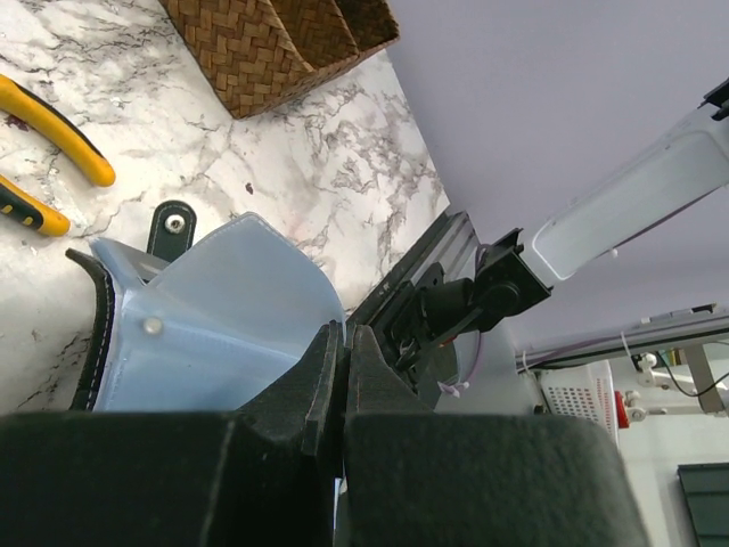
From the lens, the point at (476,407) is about 60.5 centimeters away.
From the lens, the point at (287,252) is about 14.8 centimeters away.
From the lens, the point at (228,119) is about 34.7 centimeters away.
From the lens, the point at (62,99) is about 23.9 centimeters away.
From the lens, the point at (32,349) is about 19.7 centimeters away.
